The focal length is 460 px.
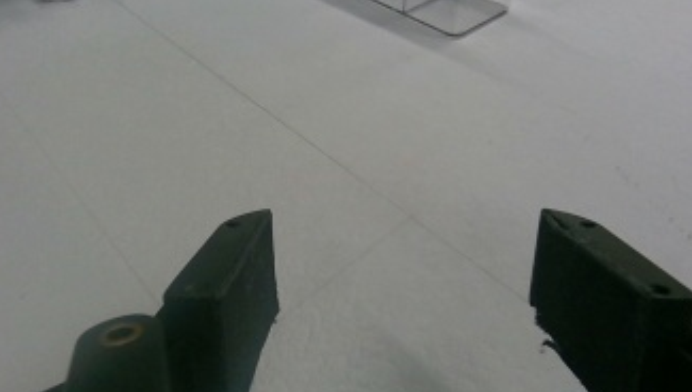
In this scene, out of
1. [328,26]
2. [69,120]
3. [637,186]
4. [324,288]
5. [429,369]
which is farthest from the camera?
[328,26]

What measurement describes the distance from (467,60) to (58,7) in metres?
0.279

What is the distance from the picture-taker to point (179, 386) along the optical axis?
0.070 meters

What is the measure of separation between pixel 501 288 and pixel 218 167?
13.1 centimetres

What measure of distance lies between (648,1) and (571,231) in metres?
0.311

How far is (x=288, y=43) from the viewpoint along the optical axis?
0.282 metres

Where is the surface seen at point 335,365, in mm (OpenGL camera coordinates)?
(-3, -54, -146)

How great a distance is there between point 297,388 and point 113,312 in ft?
0.234

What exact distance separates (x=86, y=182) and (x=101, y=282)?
57mm

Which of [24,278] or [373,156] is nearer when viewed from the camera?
[24,278]

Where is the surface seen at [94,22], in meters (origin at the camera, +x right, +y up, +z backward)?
(-0.164, 0.113, -0.313)

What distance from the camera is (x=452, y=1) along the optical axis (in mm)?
298

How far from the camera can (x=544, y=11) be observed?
0.303 metres

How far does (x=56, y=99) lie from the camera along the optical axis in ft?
0.824

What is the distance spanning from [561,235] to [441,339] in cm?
7.5

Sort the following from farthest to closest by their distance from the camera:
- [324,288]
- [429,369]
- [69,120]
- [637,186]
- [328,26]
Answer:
[328,26]
[69,120]
[637,186]
[324,288]
[429,369]

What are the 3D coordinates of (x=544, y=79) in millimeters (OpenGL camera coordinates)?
(108, 63, -250)

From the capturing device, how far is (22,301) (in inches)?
6.55

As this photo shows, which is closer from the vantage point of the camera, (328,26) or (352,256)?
(352,256)

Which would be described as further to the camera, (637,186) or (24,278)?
(637,186)

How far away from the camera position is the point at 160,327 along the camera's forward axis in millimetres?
68

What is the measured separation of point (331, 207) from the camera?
0.628ft

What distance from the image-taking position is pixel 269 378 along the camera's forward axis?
14.4 cm
